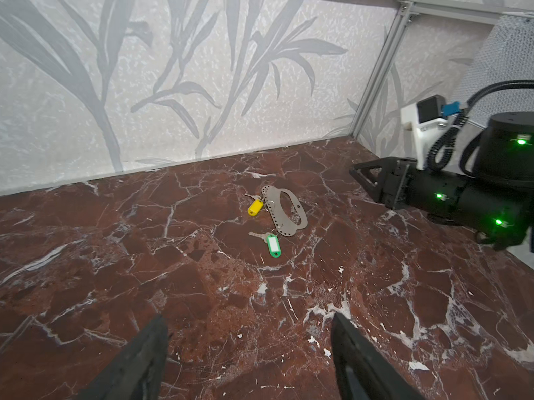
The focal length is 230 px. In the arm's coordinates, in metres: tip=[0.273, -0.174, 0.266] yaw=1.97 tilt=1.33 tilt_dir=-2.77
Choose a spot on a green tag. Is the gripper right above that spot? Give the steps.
Green tag: at (273, 241)
Spot straight below the gripper: below the image
Gap right in the image ≈ 0.084 m
Gap up in the image ≈ 0.250 m
Image right, in the arm's axes = (cos(yaw), sin(yaw)) = (cos(1.97), sin(1.97)) = (-0.389, 0.921)
Image up, in the arm's axes = (-sin(yaw), cos(yaw)) = (-0.921, -0.389)
Move = gap right * image right + gap up * image up = 0.084 * (-0.389, 0.921) + 0.250 * (-0.921, -0.389) = (-0.263, -0.020) m
Target = tip + move = (0.273, -0.174) + (-0.263, -0.020) = (0.010, -0.194) m
Length of the move = sqrt((-0.263)^2 + (-0.020)^2) = 0.264 m
Lined up (within 0.02 m)? 0.264 >= 0.02, so no
